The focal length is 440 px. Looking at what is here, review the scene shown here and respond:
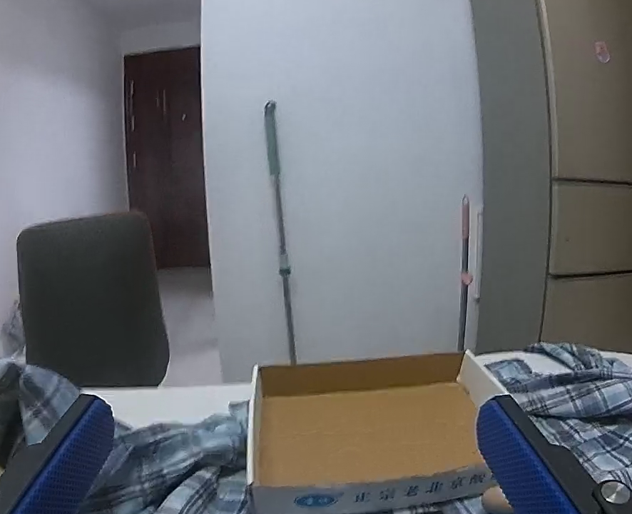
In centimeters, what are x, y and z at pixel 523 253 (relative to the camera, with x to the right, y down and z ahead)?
(61.3, -1.5, 119.2)

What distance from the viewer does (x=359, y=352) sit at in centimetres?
157.1

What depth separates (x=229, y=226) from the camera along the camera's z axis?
145.0 cm

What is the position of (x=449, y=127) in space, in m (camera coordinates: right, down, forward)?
(0.464, -0.450, 1.432)

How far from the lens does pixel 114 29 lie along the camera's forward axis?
133.70 inches

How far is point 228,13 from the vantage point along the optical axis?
1.305 m

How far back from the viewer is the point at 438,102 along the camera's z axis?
141.3 cm

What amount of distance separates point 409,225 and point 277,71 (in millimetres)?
688

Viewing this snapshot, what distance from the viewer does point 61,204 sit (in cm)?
263.6

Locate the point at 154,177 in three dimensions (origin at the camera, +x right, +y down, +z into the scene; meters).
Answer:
(-1.502, -0.752, 3.864)

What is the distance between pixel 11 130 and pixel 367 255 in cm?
207.4

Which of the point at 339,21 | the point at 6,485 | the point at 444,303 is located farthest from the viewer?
the point at 444,303

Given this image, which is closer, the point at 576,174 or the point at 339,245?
the point at 576,174

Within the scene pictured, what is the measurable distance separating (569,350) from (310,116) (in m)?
1.112

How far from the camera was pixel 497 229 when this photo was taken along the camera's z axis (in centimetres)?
137.0

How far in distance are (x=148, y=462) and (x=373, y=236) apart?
1258 millimetres

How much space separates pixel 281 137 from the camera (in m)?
1.407

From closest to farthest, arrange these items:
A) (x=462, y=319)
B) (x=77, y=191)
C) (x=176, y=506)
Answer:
(x=176, y=506), (x=462, y=319), (x=77, y=191)

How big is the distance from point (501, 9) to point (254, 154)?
0.936 m

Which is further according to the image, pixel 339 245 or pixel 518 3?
pixel 339 245

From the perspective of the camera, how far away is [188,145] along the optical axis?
12.462 feet

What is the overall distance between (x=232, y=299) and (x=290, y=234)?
304mm

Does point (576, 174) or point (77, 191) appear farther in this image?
point (77, 191)
